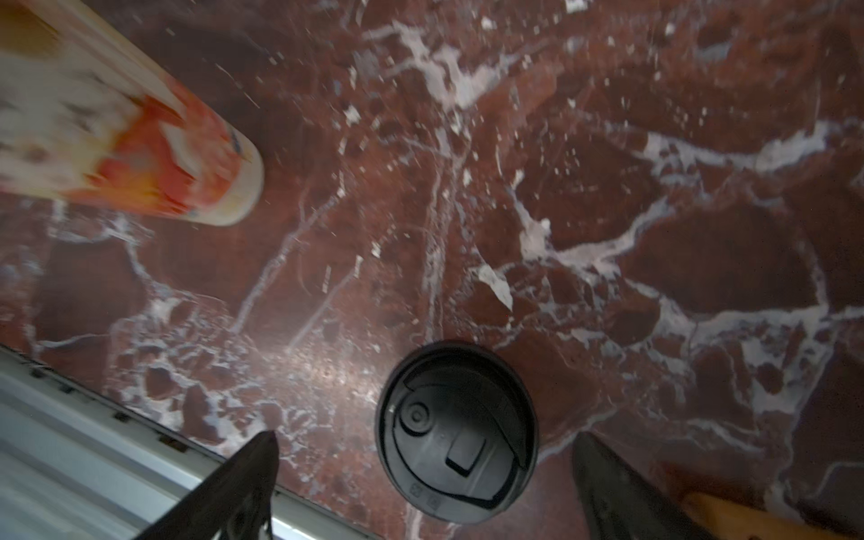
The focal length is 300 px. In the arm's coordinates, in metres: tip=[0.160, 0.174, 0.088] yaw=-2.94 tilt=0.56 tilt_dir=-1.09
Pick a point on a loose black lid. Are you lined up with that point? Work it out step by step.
Loose black lid: pixel (456, 430)
Spot straight below the gripper: (444, 385)
Gap right in the picture ≈ 0.006 m
Gap up in the picture ≈ -0.021 m
Picture right, in the arm's axes = (cos(yaw), sin(yaw)) = (cos(-2.94), sin(-2.94)) = (-0.980, -0.200)
Picture up, in the arm's axes = (-sin(yaw), cos(yaw)) = (0.200, -0.980)
Move = gap right * picture right + gap up * picture up = 0.006 * (-0.980, -0.200) + (-0.021) * (0.200, -0.980) = (-0.010, 0.019) m
Target = tip + move = (0.160, 0.174) + (-0.010, 0.019) = (0.150, 0.193) m
Length of the move = sqrt((-0.010)^2 + 0.019^2) = 0.021 m
Lined up (within 0.02 m)? 0.021 >= 0.02, so no
